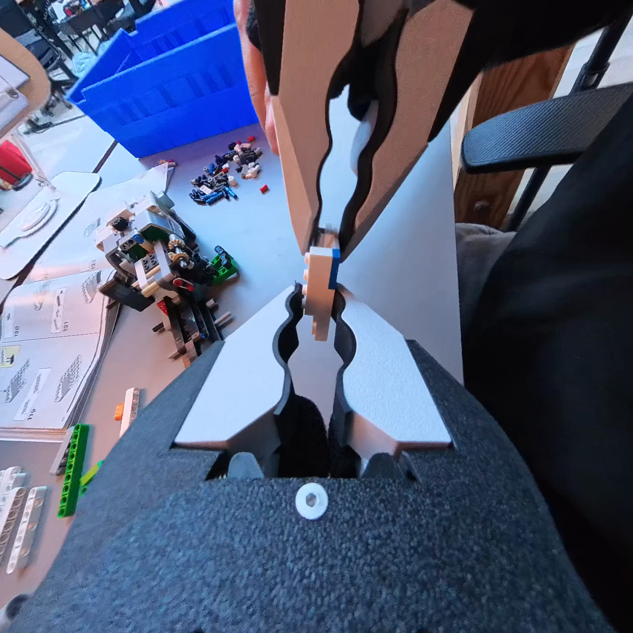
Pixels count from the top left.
Quick one: depth of the point at x=269, y=326? [m] Leave out the unit.
Answer:
0.103
As seen in the photo, which lies farther from the camera: the point at x=514, y=71 or the point at x=450, y=79?
Answer:
point at x=514, y=71
Camera-to-point at x=507, y=280 range? [m] Leave out the unit.
Answer:
0.251
What's the depth to the point at x=49, y=385? [m] Leave out the unit.
Answer:
0.279
camera-to-point at x=82, y=114 minus camera-to-point at x=286, y=135? [m] Leave out the unit.
Answer:
3.114
How far would I have to move to get from the point at x=269, y=326 to the point at x=507, y=280 in a straight line? [m] Leave out the unit.
Answer:
0.251
